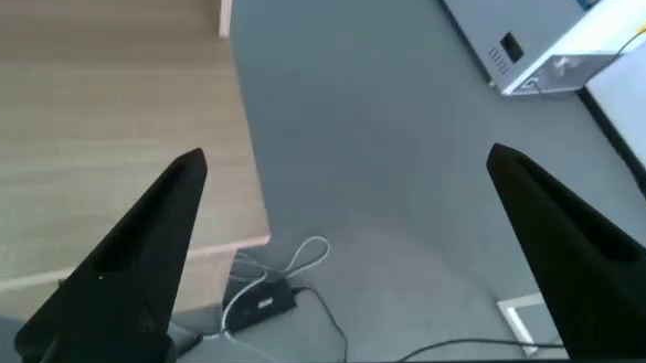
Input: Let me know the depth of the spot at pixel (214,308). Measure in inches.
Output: Estimated at 43 inches.
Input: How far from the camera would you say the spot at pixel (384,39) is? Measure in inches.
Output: Approximately 72 inches.
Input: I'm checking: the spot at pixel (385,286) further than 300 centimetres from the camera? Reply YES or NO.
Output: NO
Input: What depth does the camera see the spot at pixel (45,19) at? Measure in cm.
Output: I'd estimate 46 centimetres.
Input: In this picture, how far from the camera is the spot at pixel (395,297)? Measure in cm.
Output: The spot at pixel (395,297) sits about 127 centimetres away.
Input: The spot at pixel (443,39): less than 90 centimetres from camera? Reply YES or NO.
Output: NO
